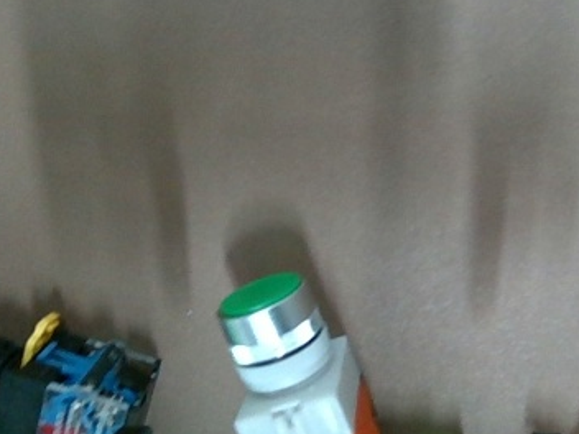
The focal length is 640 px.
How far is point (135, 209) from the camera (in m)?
0.193
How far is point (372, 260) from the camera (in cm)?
19.5
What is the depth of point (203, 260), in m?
0.197
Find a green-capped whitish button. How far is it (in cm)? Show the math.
Position in the image: (265, 293)
Edges: (219, 311), (302, 278)
Size in the image = sqrt((302 - 219)**2 + (311 - 278)**2) = 89 px
True size ~ 2.4 cm
Distance = focal length * true size / size in the image = 640 * 2.4 / 89 = 17.3 cm
